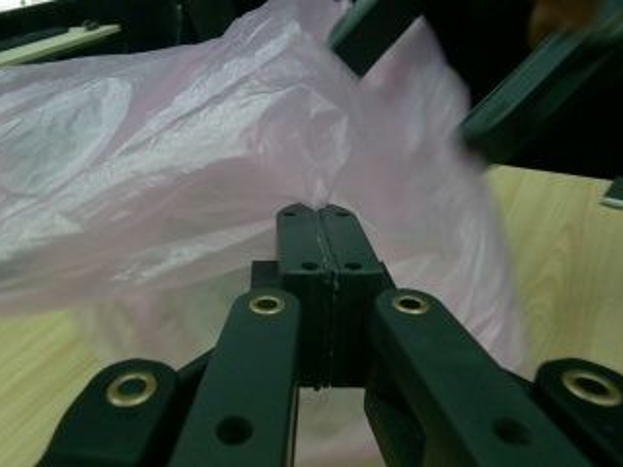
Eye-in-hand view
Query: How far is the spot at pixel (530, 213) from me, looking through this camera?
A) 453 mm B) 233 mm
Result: A) 453 mm
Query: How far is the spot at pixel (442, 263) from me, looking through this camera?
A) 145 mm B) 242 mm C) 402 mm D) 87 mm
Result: A) 145 mm
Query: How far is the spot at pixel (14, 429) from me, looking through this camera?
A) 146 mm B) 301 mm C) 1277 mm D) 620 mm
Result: B) 301 mm
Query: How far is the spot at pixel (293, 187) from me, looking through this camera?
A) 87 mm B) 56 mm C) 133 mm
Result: C) 133 mm
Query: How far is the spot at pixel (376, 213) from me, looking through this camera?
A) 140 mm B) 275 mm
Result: A) 140 mm
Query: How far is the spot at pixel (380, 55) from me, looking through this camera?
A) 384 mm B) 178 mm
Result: B) 178 mm
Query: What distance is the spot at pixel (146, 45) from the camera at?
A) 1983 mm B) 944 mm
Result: A) 1983 mm
